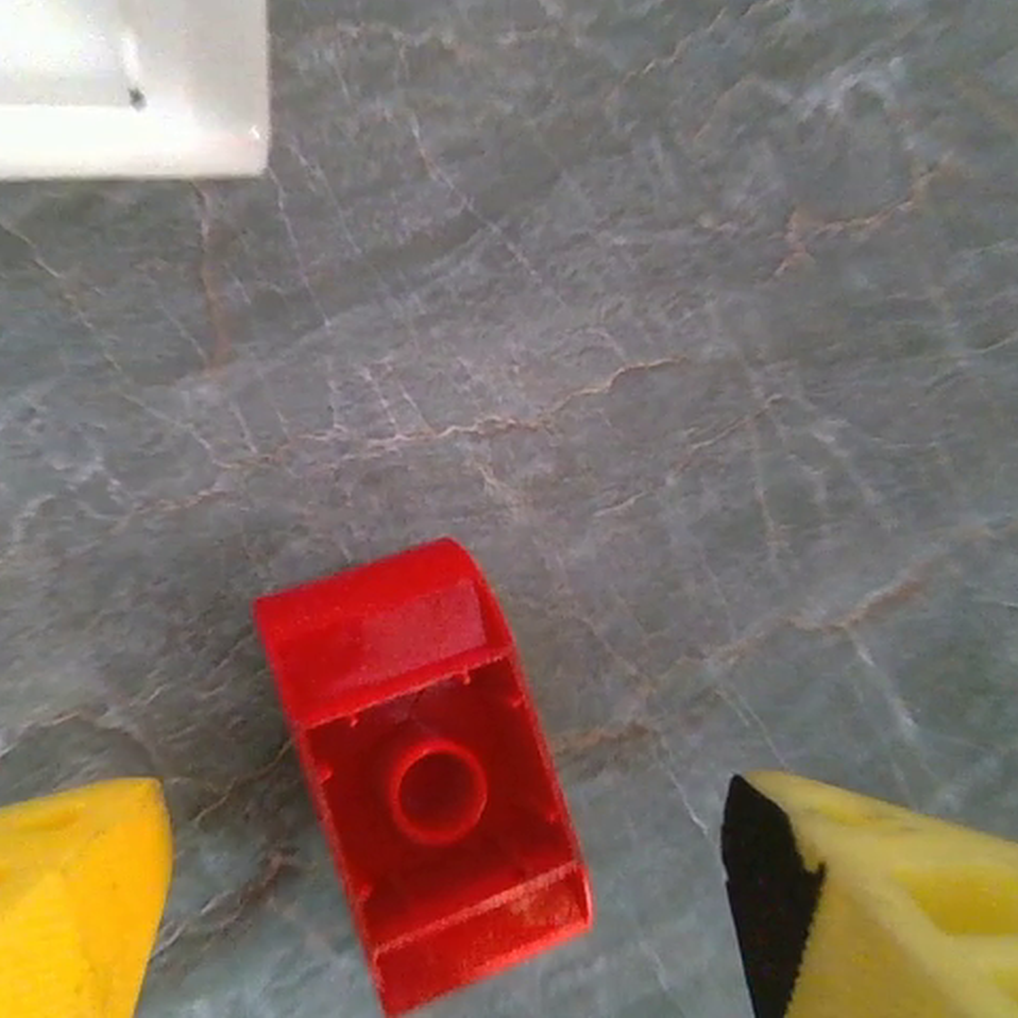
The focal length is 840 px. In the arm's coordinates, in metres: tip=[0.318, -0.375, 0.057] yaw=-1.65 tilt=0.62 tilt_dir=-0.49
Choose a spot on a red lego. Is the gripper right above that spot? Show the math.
Red lego: at (428, 798)
Where the gripper would land: (401, 788)
Offset right in the image ≈ 0.004 m
Offset up in the image ≈ -0.003 m
Image right, in the arm's axes = (cos(yaw), sin(yaw)) = (cos(-1.65), sin(-1.65)) = (-0.079, -0.997)
Image up, in the arm's axes = (-sin(yaw), cos(yaw)) = (0.997, -0.079)
Move = offset right * image right + offset up * image up = 0.004 * (-0.079, -0.997) + (-0.003) * (0.997, -0.079) = (-0.003, -0.004) m
New position = tip + move = (0.318, -0.375) + (-0.003, -0.004) = (0.315, -0.379) m
Length of the move = sqrt((-0.003)^2 + (-0.004)^2) = 0.005 m
Lined up (within 0.02 m)? 0.005 < 0.02, so yes
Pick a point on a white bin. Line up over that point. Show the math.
White bin: at (11, 83)
Where the gripper would land: (401, 788)
Offset right in the image ≈ -0.049 m
Offset up in the image ≈ 0.083 m
Image right, in the arm's axes = (cos(yaw), sin(yaw)) = (cos(-1.65), sin(-1.65)) = (-0.079, -0.997)
Image up, in the arm's axes = (-sin(yaw), cos(yaw)) = (0.997, -0.079)
Move = offset right * image right + offset up * image up = -0.049 * (-0.079, -0.997) + 0.083 * (0.997, -0.079) = (0.087, 0.042) m
New position = tip + move = (0.318, -0.375) + (0.087, 0.042) = (0.405, -0.333) m
Length of the move = sqrt(0.087^2 + 0.042^2) = 0.097 m
Lined up before the move (within 0.02 m)? 0.097 >= 0.02, so no
